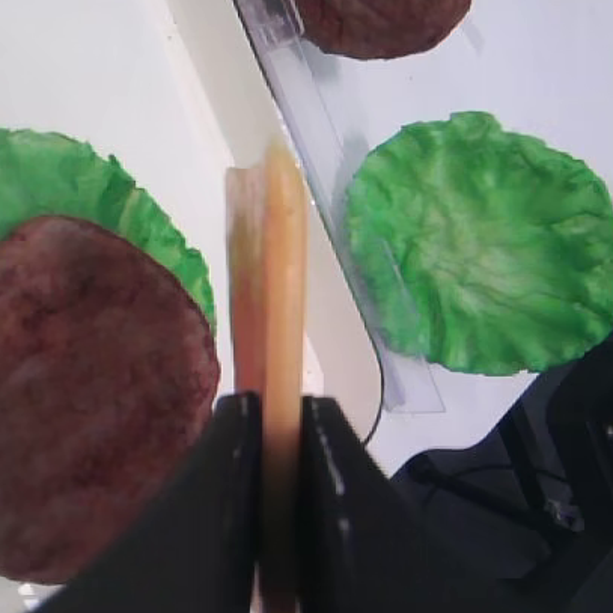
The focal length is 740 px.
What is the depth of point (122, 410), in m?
0.20
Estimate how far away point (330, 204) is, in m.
0.32
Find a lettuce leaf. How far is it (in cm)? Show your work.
Position in the image: (487, 235)
Edges: (456, 115), (517, 370)
Size in pixels = sqrt((517 - 456)^2 + (370 - 115)^2) = 262 px
Physical size: about 11.5 cm
Distance from the camera = focal length * physical size / size in pixels = 740 * 11.5 / 262 = 32.5 cm
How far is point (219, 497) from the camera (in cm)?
8.5
